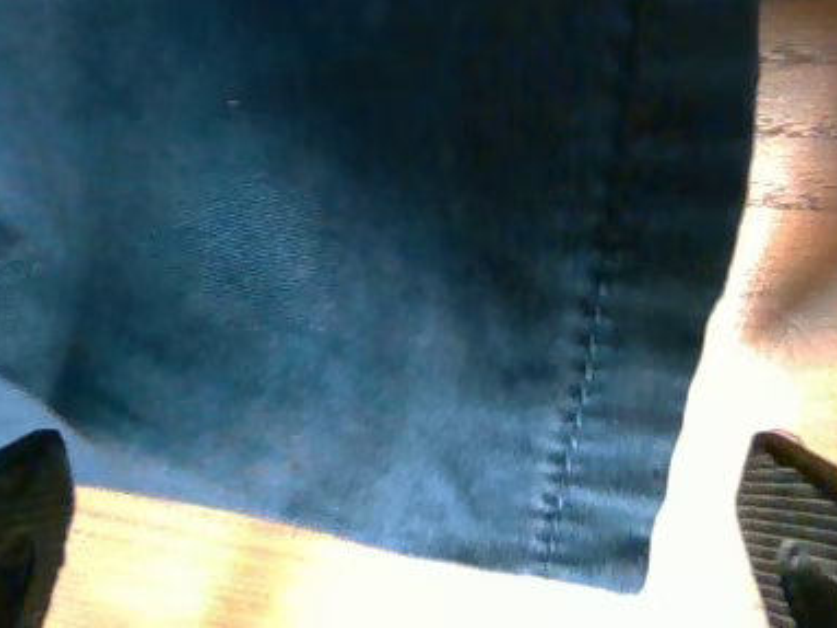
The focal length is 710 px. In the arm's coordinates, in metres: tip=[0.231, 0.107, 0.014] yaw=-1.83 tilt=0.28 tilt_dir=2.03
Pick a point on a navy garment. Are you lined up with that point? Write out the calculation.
Navy garment: pixel (230, 136)
Where the gripper would land: (432, 368)
Offset right in the image: about -0.030 m
Offset up in the image: about 0.036 m
Image right, in the arm's axes = (cos(yaw), sin(yaw)) = (cos(-1.83), sin(-1.83)) = (-0.256, -0.967)
Image up, in the arm's axes = (-sin(yaw), cos(yaw)) = (0.967, -0.256)
Move = offset right * image right + offset up * image up = -0.030 * (-0.256, -0.967) + 0.036 * (0.967, -0.256) = (0.042, 0.020) m
New position = tip + move = (0.231, 0.107) + (0.042, 0.020) = (0.273, 0.127) m
Distance to move = sqrt(0.042^2 + 0.020^2) = 0.047 m
Lined up (within 0.02 m)? 0.047 >= 0.02, so no
